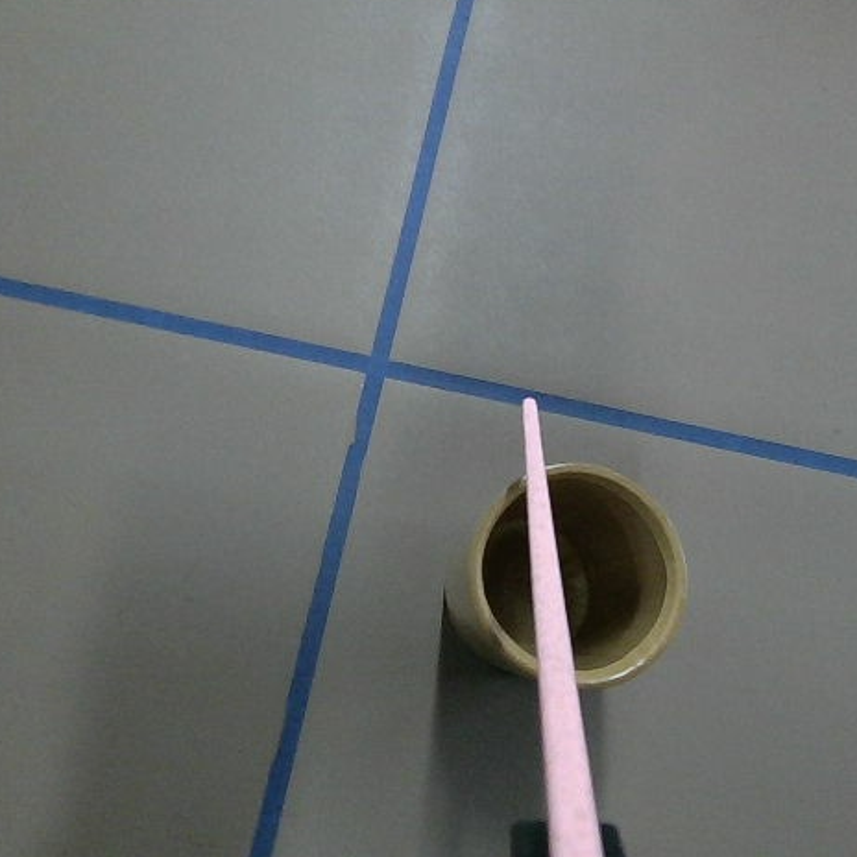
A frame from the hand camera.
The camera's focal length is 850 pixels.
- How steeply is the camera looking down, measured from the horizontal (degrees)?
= 75
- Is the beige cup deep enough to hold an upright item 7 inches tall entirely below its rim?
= no
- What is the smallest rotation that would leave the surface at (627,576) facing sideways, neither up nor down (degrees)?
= 3
